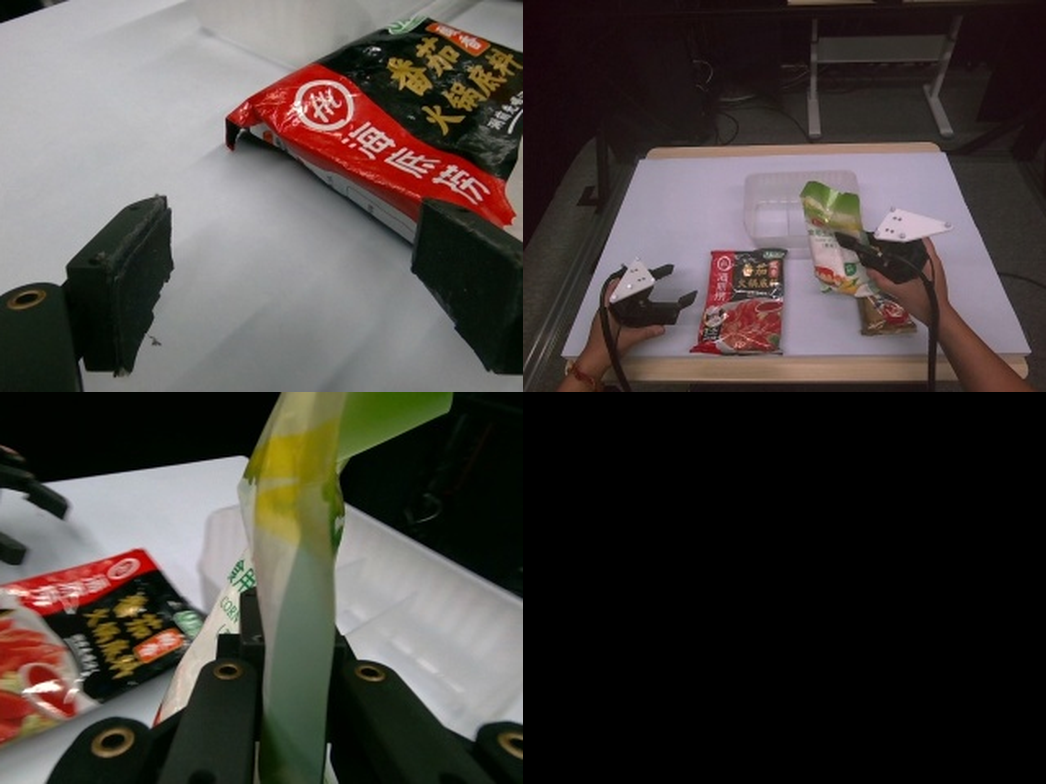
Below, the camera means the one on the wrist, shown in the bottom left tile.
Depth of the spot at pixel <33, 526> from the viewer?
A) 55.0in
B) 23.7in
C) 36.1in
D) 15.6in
D
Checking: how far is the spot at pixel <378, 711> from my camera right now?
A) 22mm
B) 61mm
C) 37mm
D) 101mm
B
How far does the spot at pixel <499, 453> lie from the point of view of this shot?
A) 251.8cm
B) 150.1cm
B
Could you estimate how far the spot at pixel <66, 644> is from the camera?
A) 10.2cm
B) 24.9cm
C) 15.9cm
B
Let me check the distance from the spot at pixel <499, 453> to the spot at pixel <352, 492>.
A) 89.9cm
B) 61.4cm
B
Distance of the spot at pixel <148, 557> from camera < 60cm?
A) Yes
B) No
A
